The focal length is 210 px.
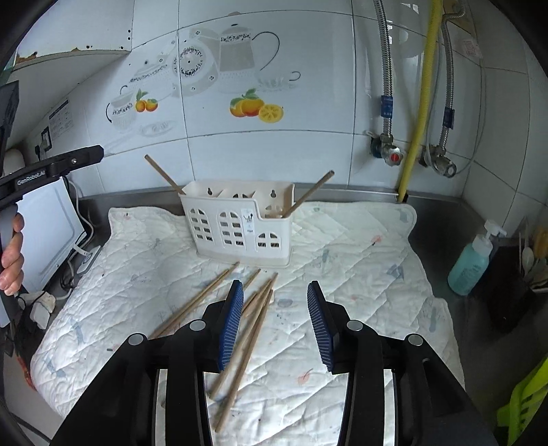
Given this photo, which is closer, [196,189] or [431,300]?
[431,300]

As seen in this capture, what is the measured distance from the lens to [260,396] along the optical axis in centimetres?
20.3

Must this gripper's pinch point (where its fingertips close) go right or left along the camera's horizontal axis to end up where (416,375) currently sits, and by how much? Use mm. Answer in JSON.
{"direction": "right", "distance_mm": 47}

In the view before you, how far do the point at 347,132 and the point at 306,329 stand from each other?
0.345 metres

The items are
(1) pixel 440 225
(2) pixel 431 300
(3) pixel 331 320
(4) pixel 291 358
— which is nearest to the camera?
(3) pixel 331 320

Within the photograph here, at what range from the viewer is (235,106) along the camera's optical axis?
1.103ft

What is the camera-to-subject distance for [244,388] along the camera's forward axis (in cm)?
21.2

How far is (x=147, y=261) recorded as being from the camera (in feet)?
1.316

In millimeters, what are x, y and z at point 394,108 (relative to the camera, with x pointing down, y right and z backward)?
(-236, 230, -297)

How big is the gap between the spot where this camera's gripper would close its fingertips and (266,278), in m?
0.240

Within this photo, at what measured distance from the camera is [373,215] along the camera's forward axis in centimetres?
40.2

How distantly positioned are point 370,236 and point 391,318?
198 mm

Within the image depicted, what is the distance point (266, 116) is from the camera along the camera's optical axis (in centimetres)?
34.5

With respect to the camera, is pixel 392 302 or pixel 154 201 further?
pixel 154 201

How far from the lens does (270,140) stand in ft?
1.224

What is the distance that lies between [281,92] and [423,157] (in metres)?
0.313

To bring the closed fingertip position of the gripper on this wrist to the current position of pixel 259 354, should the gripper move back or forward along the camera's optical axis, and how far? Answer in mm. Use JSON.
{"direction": "forward", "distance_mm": 123}

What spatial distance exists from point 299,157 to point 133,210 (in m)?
0.425

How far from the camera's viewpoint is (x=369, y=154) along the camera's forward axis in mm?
365

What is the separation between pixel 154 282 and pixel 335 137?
1.452ft

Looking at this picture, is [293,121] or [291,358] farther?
[293,121]

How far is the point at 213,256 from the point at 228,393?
25.9 cm

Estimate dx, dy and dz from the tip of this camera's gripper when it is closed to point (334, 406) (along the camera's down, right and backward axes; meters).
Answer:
(0.172, 0.073, -0.054)

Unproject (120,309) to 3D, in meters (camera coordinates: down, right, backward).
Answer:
(0.141, -0.282, -0.297)

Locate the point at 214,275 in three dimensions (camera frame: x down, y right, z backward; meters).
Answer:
(0.077, -0.108, -0.373)

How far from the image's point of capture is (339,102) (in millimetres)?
314

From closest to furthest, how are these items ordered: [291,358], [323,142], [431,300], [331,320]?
[331,320] < [291,358] < [431,300] < [323,142]
